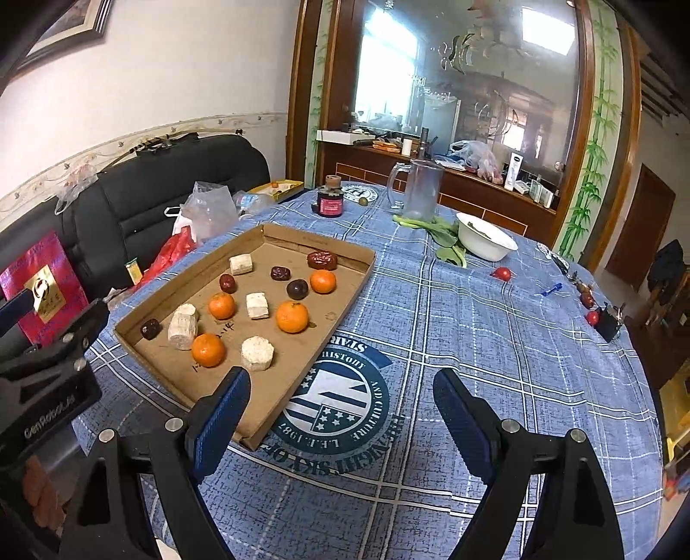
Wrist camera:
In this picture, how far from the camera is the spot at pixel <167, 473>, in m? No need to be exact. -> I'd estimate 0.05 metres.
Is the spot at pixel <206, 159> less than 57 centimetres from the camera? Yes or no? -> no
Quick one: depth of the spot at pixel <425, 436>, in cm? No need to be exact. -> Close to 21 centimetres.
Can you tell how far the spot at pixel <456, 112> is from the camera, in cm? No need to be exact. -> Looks like 94 centimetres.
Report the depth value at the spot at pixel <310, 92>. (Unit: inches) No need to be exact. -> Estimated at 49 inches.
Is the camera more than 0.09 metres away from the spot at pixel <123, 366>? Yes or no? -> yes
